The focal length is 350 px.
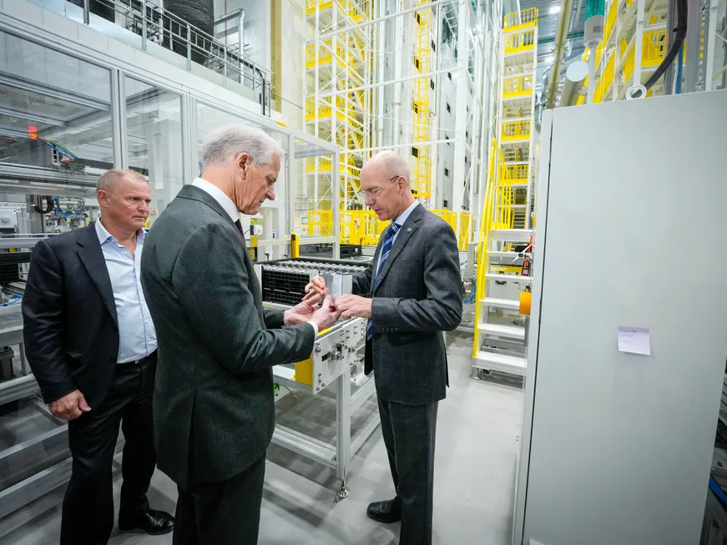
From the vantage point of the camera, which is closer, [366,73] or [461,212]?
[461,212]

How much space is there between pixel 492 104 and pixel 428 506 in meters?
4.81

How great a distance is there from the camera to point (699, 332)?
3.94ft

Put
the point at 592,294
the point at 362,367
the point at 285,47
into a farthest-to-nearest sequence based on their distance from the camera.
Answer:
the point at 285,47 > the point at 362,367 > the point at 592,294

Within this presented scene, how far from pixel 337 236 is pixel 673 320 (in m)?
3.44

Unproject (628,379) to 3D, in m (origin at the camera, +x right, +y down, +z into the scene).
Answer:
(1.03, 0.41, 1.31)

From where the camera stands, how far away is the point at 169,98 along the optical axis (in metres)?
2.75

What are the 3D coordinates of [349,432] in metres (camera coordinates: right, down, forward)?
(-0.09, 1.00, 2.17)

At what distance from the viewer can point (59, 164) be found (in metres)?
2.12

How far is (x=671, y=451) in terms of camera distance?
1.28 meters

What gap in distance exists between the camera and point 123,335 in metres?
1.70

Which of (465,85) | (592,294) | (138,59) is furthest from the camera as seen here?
(465,85)

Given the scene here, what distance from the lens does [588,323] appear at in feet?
4.42

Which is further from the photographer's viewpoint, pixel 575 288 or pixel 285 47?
pixel 285 47

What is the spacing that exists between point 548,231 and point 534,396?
0.70m

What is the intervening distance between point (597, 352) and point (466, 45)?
5493 millimetres

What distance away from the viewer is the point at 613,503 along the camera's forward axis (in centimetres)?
137

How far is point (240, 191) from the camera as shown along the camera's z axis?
1078 mm

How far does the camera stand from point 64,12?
411cm

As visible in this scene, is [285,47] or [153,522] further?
[285,47]

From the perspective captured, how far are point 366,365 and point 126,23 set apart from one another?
611 centimetres

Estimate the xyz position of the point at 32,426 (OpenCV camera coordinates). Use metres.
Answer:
(-2.78, 1.29, 2.98)

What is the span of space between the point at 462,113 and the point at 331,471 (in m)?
5.32
